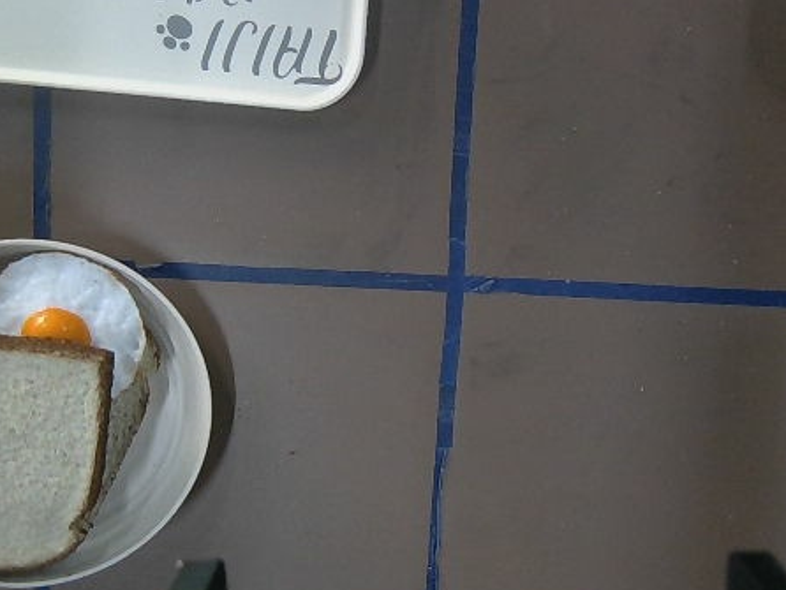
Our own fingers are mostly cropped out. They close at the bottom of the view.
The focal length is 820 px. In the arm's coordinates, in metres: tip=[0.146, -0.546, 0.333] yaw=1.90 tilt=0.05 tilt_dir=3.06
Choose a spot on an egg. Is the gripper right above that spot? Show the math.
Egg: at (48, 295)
Where the gripper would land: (421, 339)
Gap right in the picture: about -0.212 m
Gap up in the picture: about 0.035 m
Picture right, in the arm's axes = (cos(yaw), sin(yaw)) = (cos(1.90), sin(1.90)) = (-0.323, 0.946)
Picture up, in the arm's axes = (-sin(yaw), cos(yaw)) = (-0.946, -0.323)
Move = gap right * picture right + gap up * picture up = -0.212 * (-0.323, 0.946) + 0.035 * (-0.946, -0.323) = (0.035, -0.212) m
New position = tip + move = (0.146, -0.546) + (0.035, -0.212) = (0.181, -0.758) m
Length of the move = sqrt(0.035^2 + (-0.212)^2) = 0.215 m
Lined up (within 0.02 m)? 0.215 >= 0.02, so no
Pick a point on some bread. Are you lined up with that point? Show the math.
Bread: at (6, 414)
Where the gripper would land: (421, 339)
Gap right in the picture: about -0.235 m
Gap up in the picture: about -0.031 m
Picture right, in the arm's axes = (cos(yaw), sin(yaw)) = (cos(1.90), sin(1.90)) = (-0.323, 0.946)
Picture up, in the arm's axes = (-sin(yaw), cos(yaw)) = (-0.946, -0.323)
Move = gap right * picture right + gap up * picture up = -0.235 * (-0.323, 0.946) + (-0.031) * (-0.946, -0.323) = (0.105, -0.212) m
New position = tip + move = (0.146, -0.546) + (0.105, -0.212) = (0.251, -0.758) m
Length of the move = sqrt(0.105^2 + (-0.212)^2) = 0.237 m
Lined up (within 0.02 m)? 0.237 >= 0.02, so no
